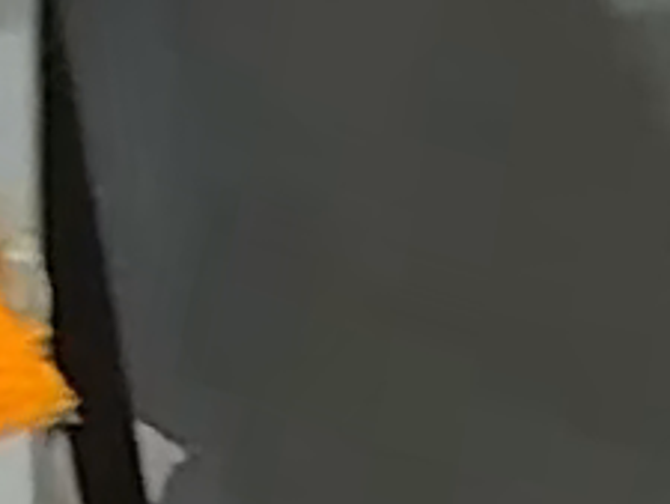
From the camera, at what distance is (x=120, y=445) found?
132.4 cm

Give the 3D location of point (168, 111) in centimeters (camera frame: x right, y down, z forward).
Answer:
(-15.6, -13.1, 177.8)

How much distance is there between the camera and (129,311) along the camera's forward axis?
5.646 feet

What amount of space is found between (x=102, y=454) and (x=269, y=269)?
0.554m

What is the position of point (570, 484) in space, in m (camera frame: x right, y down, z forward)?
(0.217, 0.214, 1.701)

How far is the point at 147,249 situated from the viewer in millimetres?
1735

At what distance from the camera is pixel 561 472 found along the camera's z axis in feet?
5.582

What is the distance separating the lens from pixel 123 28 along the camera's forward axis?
1.772 m

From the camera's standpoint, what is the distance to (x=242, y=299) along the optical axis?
5.812 ft

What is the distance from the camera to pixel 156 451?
5.829 feet

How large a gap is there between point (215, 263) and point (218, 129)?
0.141 m

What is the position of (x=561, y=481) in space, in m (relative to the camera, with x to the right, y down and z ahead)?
(0.208, 0.212, 1.701)

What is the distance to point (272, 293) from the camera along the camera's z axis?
1.828m

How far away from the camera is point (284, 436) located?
170.9cm
